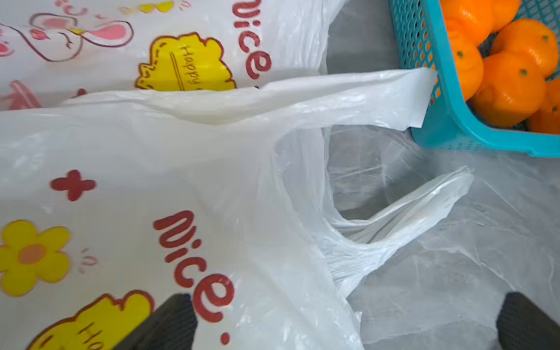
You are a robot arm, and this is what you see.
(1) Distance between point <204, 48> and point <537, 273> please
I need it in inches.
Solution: Best guess: 14.2 inches.
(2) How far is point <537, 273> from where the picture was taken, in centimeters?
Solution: Estimated at 28.5 centimeters.
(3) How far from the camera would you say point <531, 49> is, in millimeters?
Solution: Looks like 297 millimeters.
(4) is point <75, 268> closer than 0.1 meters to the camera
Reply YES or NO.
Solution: NO
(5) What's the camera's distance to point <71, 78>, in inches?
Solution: Point <71, 78> sits about 9.8 inches away.
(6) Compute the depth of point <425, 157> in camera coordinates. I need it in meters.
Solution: That's 0.298 meters.
